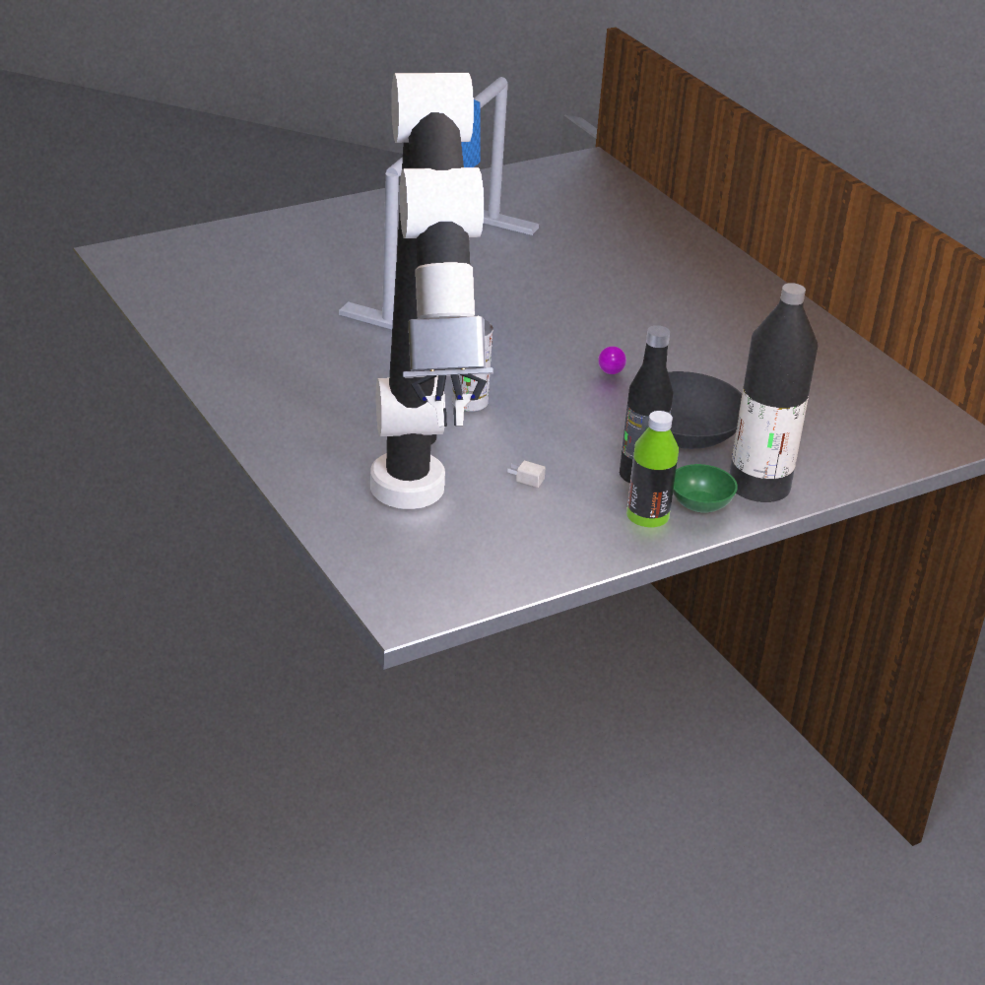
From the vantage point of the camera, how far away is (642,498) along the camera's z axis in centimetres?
234.7

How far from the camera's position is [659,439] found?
2.303m

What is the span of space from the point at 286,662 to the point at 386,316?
87.3cm

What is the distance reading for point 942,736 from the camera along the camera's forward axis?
2.903m

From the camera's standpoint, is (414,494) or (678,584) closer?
(414,494)

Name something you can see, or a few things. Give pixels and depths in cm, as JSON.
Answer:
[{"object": "plug", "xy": [528, 473], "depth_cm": 242.2}, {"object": "bowl", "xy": [703, 488], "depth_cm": 244.2}]

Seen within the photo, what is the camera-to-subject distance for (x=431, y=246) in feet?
6.306

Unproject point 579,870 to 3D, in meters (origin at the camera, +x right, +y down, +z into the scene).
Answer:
(0.147, 0.636, 2.962)

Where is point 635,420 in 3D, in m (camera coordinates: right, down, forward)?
(0.195, -0.098, 2.394)

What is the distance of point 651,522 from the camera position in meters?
2.366

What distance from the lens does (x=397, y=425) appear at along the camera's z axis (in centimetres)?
230.1

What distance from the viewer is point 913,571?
112.64 inches

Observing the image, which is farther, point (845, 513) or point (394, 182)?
point (394, 182)

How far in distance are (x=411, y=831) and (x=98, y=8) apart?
3.275 meters

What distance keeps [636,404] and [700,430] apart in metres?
0.216

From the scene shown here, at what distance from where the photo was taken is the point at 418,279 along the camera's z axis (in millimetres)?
1934

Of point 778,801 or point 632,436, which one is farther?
point 778,801

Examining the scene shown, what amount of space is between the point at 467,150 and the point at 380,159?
7.947ft
